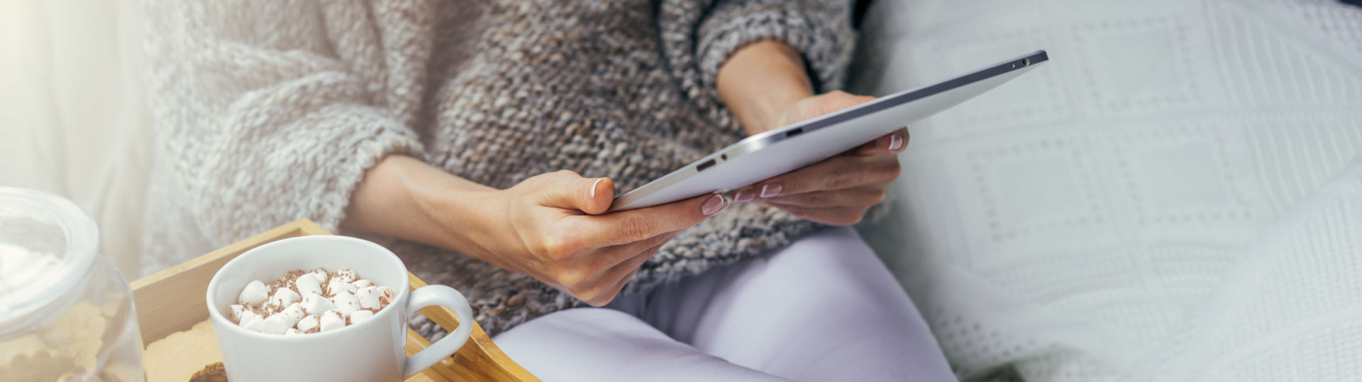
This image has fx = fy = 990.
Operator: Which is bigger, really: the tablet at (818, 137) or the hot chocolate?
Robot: tablet
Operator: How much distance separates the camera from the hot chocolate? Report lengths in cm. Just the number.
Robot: 46.1
